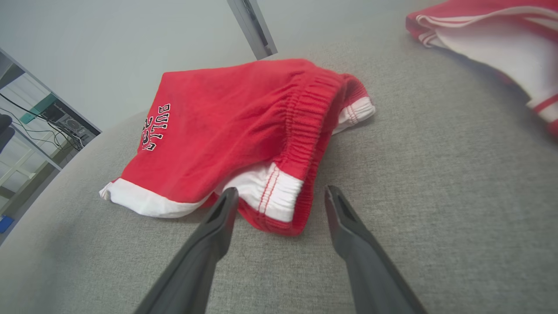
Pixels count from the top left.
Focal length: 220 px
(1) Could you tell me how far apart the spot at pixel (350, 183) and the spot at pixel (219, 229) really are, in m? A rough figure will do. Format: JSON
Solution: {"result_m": 0.09}
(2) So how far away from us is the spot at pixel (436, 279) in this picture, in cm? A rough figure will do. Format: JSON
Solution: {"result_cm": 9}
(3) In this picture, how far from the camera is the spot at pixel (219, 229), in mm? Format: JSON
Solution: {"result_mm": 81}
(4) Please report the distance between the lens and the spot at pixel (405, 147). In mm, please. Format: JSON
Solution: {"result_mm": 136}
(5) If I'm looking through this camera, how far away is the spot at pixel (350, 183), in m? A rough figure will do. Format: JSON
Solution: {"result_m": 0.14}
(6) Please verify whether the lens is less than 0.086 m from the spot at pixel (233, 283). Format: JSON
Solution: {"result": false}
